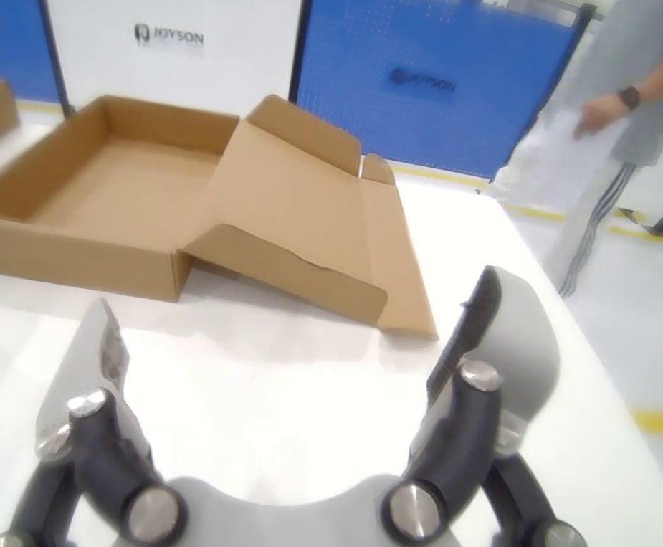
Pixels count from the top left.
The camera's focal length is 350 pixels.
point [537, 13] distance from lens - 195 centimetres
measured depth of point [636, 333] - 198 centimetres
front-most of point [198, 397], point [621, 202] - Point [198, 397]
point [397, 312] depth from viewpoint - 37 centimetres
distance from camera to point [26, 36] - 186 centimetres
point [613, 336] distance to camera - 192 centimetres
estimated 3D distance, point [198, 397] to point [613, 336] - 232 centimetres
